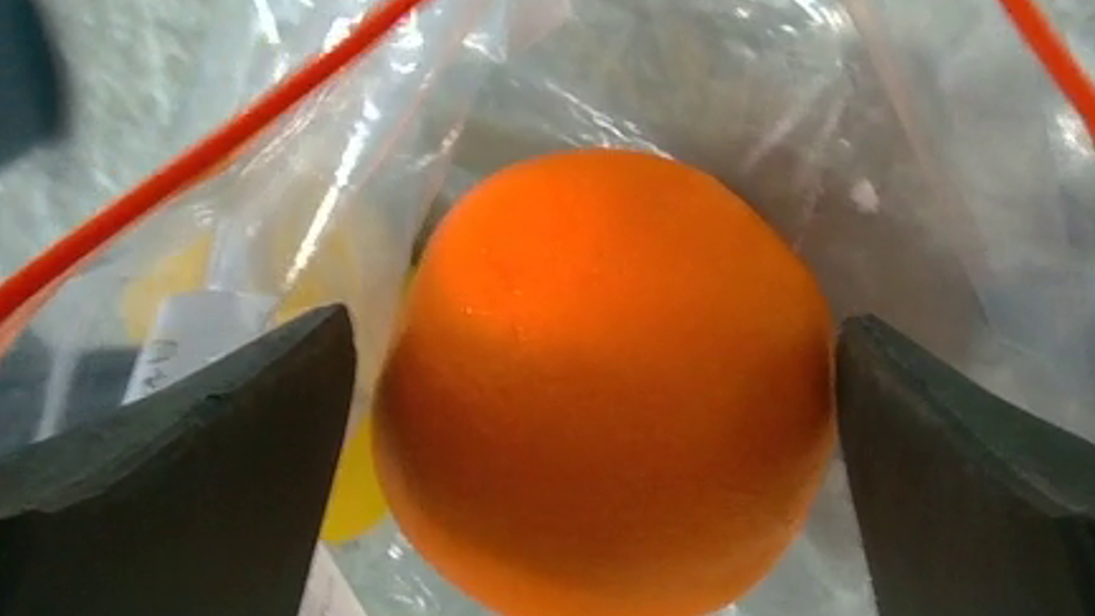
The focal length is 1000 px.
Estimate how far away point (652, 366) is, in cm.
13.3
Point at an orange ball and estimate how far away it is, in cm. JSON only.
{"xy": [607, 411], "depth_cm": 13.2}
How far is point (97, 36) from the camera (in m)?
0.32
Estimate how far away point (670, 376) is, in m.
0.13
